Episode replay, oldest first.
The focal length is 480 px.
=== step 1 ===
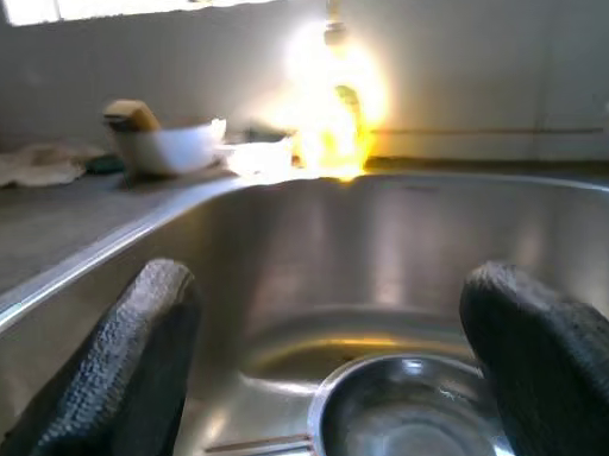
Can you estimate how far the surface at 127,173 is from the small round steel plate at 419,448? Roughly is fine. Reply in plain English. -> My estimate is 45 cm.
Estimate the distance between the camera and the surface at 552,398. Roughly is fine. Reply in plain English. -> Around 7 cm.
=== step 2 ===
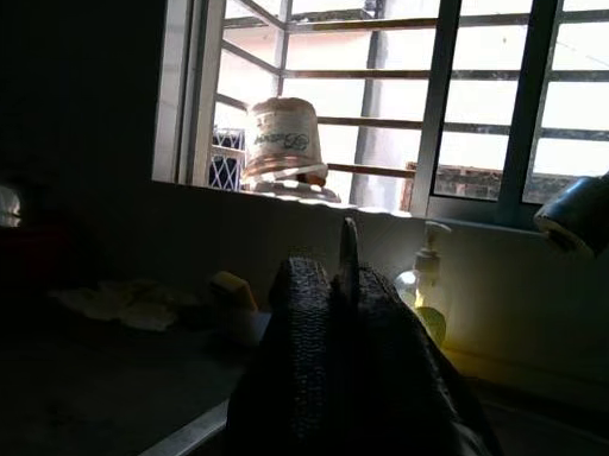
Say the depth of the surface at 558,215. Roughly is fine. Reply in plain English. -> Depth: 34 cm.
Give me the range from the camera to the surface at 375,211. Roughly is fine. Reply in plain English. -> 66 cm from the camera.
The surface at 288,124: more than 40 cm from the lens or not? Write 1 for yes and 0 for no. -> 1
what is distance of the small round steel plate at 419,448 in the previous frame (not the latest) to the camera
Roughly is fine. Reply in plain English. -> Estimated at 37 cm.
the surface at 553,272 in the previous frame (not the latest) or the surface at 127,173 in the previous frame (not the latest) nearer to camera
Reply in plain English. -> The surface at 553,272 in the previous frame (not the latest) is closer to the camera.
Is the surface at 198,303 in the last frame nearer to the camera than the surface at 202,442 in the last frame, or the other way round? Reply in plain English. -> That would be the surface at 202,442 in the last frame.
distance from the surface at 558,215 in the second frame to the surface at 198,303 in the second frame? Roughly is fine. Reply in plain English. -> 55 cm or so.
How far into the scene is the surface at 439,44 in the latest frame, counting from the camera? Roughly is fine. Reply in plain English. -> Somewhere near 69 cm.
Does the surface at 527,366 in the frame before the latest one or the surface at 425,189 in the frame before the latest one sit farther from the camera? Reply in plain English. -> I think the surface at 425,189 in the frame before the latest one.
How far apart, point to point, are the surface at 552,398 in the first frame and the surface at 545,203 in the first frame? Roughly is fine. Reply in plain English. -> 46 cm
